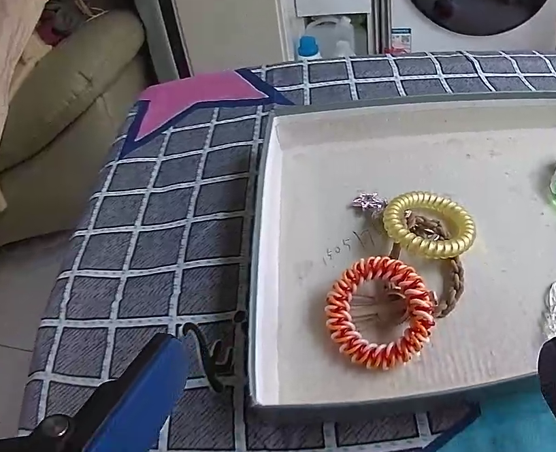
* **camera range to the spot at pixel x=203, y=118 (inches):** 15.0
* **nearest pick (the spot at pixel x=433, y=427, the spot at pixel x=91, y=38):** spot at pixel x=433, y=427
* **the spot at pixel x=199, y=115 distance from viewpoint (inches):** 15.1
